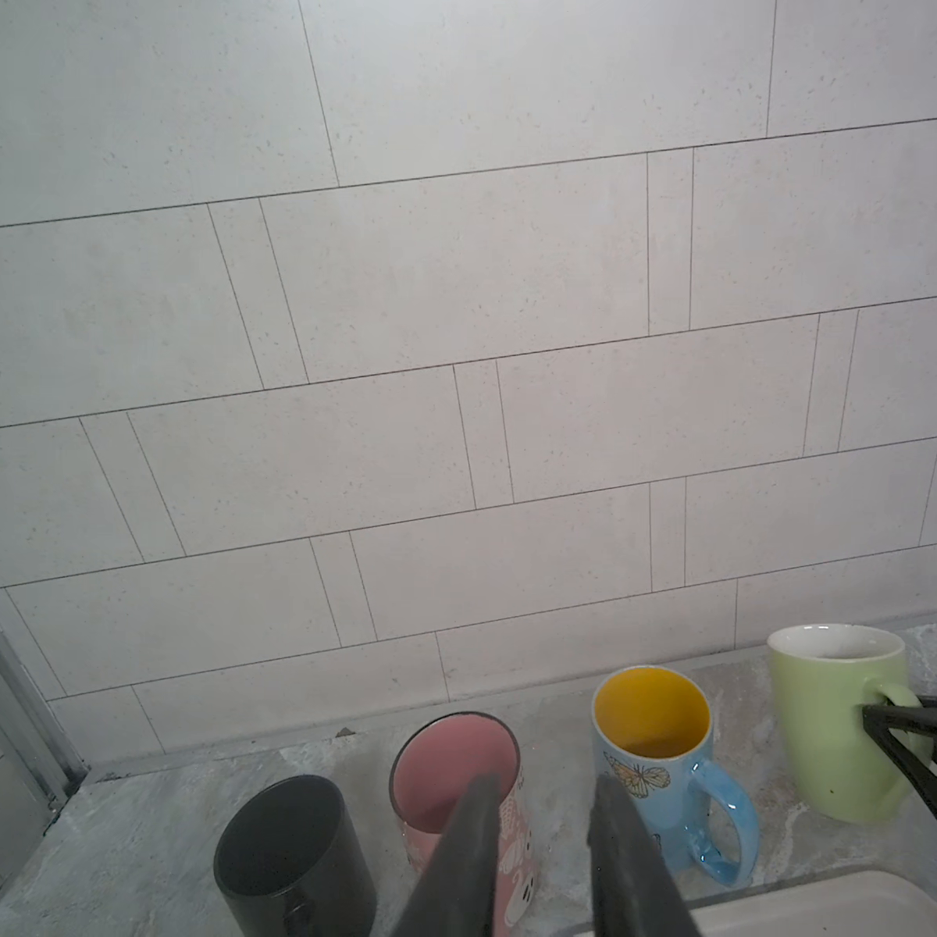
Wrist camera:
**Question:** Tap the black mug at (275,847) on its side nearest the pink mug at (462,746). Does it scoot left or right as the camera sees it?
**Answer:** left

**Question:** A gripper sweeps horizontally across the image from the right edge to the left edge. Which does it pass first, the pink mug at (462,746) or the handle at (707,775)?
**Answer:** the handle

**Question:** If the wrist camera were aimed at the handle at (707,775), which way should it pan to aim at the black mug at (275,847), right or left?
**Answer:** left

